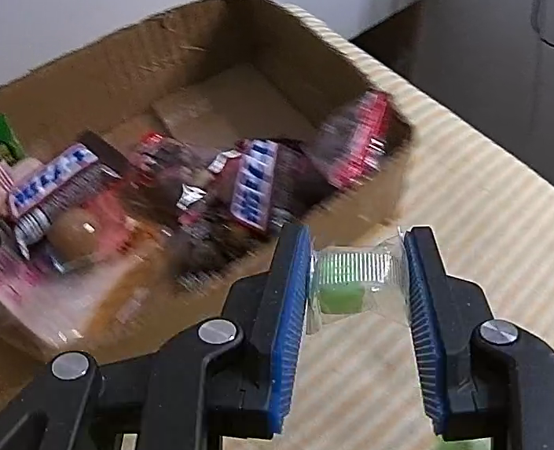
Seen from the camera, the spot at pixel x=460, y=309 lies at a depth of 9 centimeters.
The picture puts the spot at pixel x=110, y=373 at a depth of 8 centimeters.
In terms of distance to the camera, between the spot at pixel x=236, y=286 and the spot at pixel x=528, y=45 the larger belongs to the spot at pixel x=528, y=45.
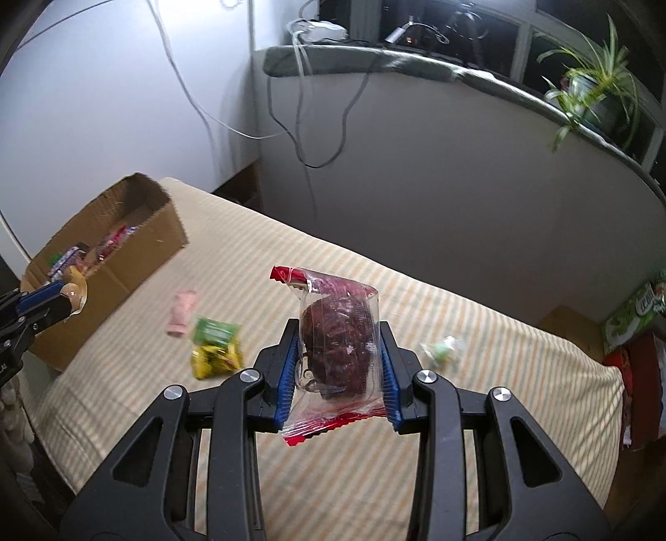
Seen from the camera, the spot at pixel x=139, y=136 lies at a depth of 33 centimeters.
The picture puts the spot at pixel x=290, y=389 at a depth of 8 centimeters.
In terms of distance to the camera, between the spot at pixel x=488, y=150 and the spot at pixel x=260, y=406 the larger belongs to the spot at pixel x=488, y=150.
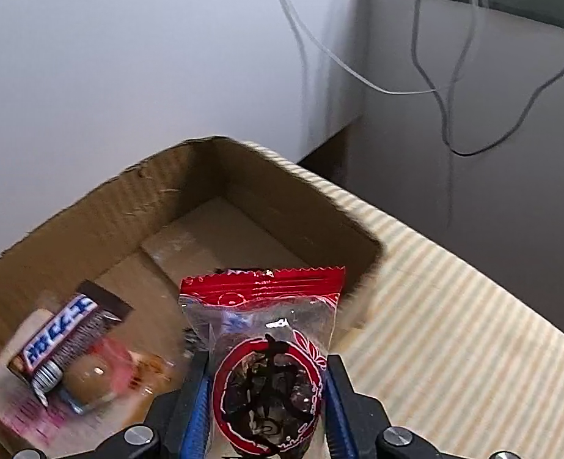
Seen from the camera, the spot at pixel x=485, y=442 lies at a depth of 17 centimeters.
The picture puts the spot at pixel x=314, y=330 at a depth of 11 centimeters.
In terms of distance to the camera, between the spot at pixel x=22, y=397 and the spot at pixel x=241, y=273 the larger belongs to the spot at pixel x=22, y=397.
